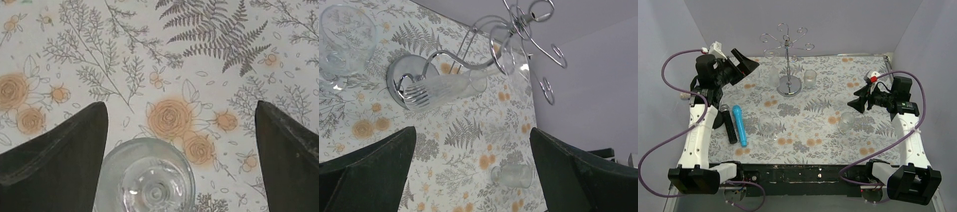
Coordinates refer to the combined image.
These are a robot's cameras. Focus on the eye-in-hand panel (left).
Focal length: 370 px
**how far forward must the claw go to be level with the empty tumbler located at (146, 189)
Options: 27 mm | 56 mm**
27 mm

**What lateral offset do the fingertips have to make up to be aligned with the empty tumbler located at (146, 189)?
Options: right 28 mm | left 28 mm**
left 28 mm

